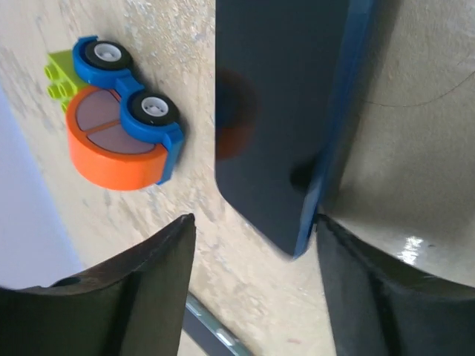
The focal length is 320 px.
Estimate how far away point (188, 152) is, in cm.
20.6
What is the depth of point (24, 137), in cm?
49.0
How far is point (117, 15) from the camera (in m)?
0.190
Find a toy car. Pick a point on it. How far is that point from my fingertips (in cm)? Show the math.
Where the fingertips would meet: at (253, 239), depth ≈ 14.8 cm
Toy car: at (125, 136), depth ≈ 17.8 cm
Forward = object depth - fingertip depth = 17.8 - 14.8 = 3.0 cm
Right of the fingertips ≈ -7.1 cm
Down from the fingertips ≈ -5.1 cm
Distance = sqrt(forward^2 + right^2 + down^2) = sqrt(3.0^2 + (-7.1)^2 + (-5.1)^2) = 9.2 cm
